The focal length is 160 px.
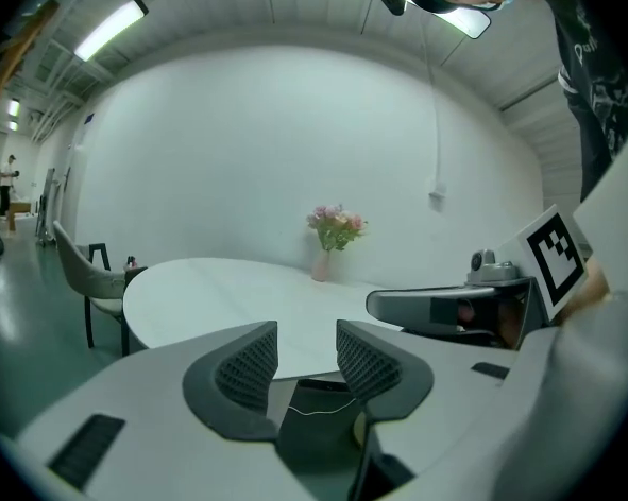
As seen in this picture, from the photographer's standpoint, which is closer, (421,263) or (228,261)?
(228,261)

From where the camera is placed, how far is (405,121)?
2.390 feet

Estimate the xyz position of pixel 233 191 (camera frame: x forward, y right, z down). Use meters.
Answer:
(0.732, -0.410, -0.300)

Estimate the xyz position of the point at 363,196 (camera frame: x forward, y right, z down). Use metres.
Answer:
(0.769, 0.253, -0.269)

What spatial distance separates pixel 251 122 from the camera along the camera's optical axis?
688 millimetres

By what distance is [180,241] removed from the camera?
743mm

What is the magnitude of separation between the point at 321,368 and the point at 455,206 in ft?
3.772

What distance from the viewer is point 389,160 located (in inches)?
29.65

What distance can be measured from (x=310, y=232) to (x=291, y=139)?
1.628 ft

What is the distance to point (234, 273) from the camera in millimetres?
506

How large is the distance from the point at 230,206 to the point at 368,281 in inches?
32.11

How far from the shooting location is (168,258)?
74.6cm

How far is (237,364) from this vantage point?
6.4 centimetres

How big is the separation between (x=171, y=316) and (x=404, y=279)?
0.978 metres

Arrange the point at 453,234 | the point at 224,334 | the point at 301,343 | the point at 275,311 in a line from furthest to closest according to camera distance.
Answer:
the point at 453,234 → the point at 275,311 → the point at 301,343 → the point at 224,334

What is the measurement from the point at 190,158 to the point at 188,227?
15.84 inches

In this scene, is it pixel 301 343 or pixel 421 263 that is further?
pixel 421 263

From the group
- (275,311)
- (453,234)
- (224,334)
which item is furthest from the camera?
(453,234)

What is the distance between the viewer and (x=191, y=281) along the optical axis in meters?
0.350

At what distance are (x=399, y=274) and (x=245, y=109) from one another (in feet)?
4.140

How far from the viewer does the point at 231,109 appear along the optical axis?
2.193ft

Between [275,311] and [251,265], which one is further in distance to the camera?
[251,265]

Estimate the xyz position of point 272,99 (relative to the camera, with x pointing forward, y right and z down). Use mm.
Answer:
(675, -225, -852)
